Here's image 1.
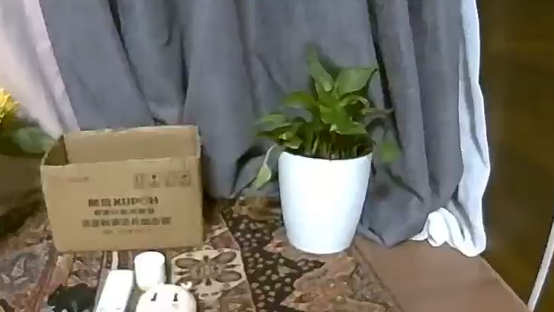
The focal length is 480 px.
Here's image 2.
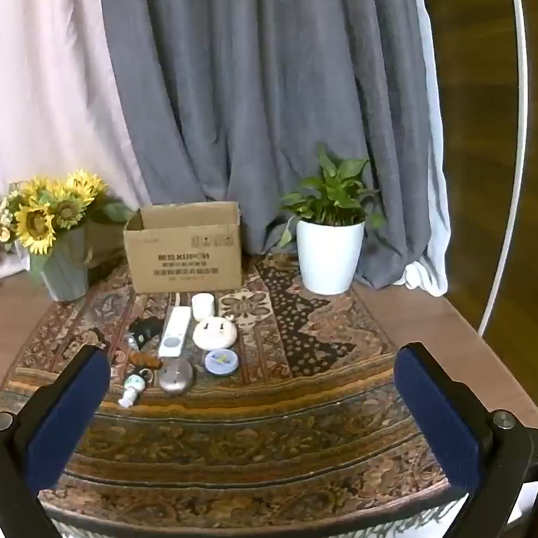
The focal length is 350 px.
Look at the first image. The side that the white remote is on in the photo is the left.
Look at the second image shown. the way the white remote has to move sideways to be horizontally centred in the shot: right.
